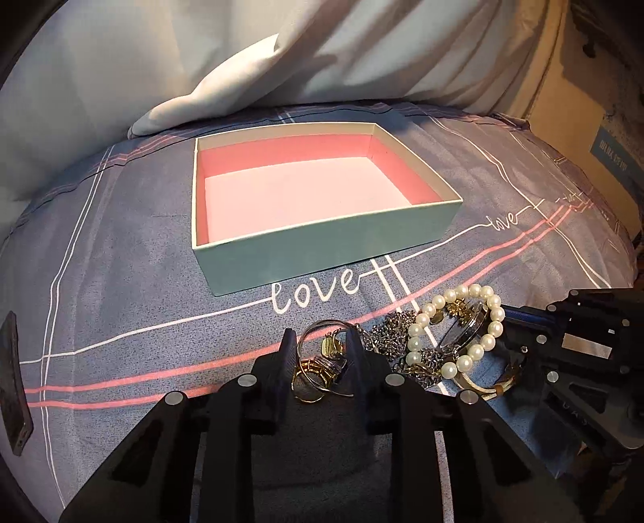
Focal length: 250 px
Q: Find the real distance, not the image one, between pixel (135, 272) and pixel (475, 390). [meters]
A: 0.26 m.
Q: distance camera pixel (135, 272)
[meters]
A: 0.16 m.
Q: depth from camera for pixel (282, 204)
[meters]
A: 0.22 m.
